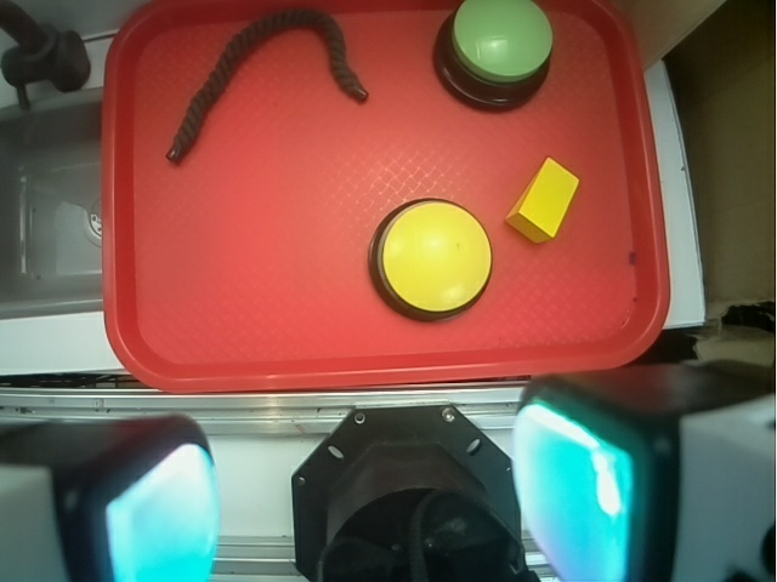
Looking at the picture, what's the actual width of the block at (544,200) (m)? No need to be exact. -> 0.03 metres.
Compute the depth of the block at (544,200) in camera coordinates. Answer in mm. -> 277 millimetres.
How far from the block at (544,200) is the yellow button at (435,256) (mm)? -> 91 millimetres.
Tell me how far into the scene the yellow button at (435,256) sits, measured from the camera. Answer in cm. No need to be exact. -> 26 centimetres.
